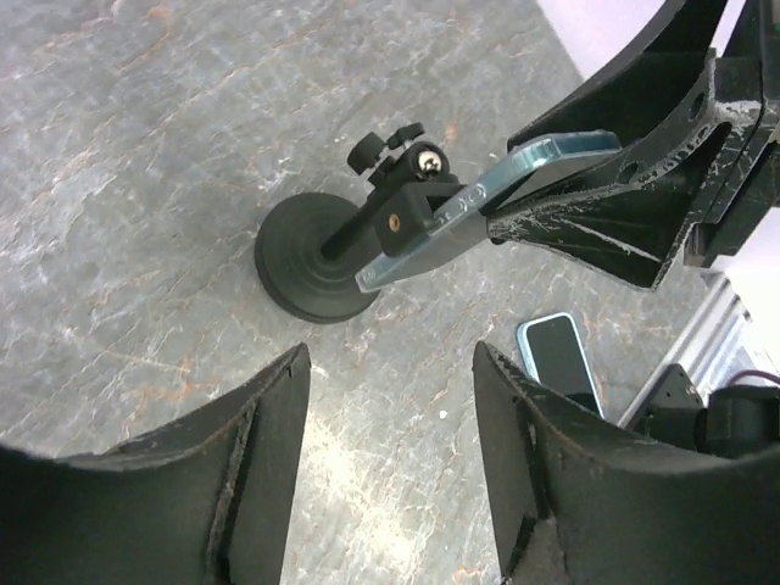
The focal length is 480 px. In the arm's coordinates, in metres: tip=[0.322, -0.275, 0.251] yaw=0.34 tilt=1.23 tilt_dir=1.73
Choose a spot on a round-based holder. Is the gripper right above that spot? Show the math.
Round-based holder: pixel (312, 285)
Where the gripper would land: (252, 406)
Gap right in the image ≈ 0.036 m
Gap up in the image ≈ 0.092 m
Image right, in the arm's axes = (cos(yaw), sin(yaw)) = (cos(0.34), sin(0.34)) = (0.943, 0.333)
Image up, in the arm's axes = (-sin(yaw), cos(yaw)) = (-0.333, 0.943)
Move = gap right · image right + gap up · image up = 0.036 · (0.943, 0.333) + 0.092 · (-0.333, 0.943) = (0.003, 0.099) m
Target = tip + move = (0.322, -0.275) + (0.003, 0.099) = (0.325, -0.176) m
Length of the move = √(0.003² + 0.099²) = 0.099 m
Lined up (within 0.02 m)? 0.099 ≥ 0.02, so no
